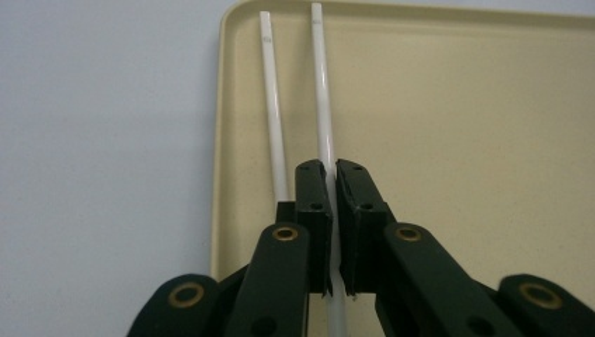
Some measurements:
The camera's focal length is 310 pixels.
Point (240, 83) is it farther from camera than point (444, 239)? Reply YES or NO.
YES.
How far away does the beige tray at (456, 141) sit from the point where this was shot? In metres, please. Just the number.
0.169
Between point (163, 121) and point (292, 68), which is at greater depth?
point (292, 68)
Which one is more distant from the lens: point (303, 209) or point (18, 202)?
point (18, 202)
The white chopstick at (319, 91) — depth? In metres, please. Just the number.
0.163
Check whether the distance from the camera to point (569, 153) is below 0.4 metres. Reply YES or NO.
YES.
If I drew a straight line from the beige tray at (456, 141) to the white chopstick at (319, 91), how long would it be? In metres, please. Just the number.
0.081
